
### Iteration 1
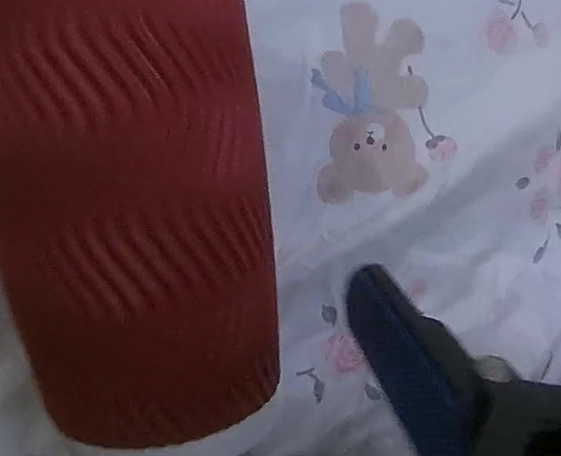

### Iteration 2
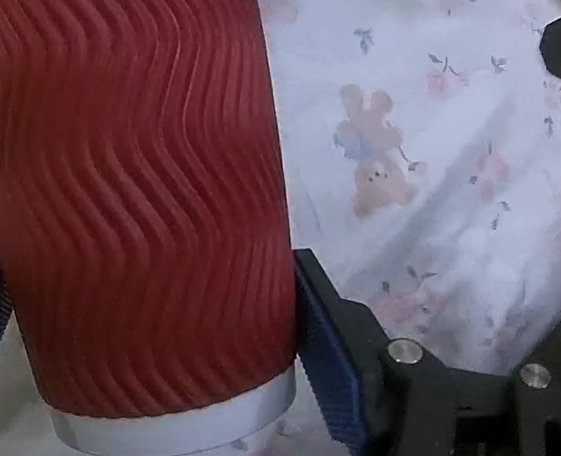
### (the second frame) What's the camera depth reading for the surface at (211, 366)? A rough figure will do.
8 centimeters

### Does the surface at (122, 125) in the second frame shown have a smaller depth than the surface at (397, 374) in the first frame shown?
Yep

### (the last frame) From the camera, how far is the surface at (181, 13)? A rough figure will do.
7 centimeters

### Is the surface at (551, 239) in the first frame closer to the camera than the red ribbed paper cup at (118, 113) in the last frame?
Nope

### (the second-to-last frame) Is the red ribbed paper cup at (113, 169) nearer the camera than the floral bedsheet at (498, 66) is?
Yep

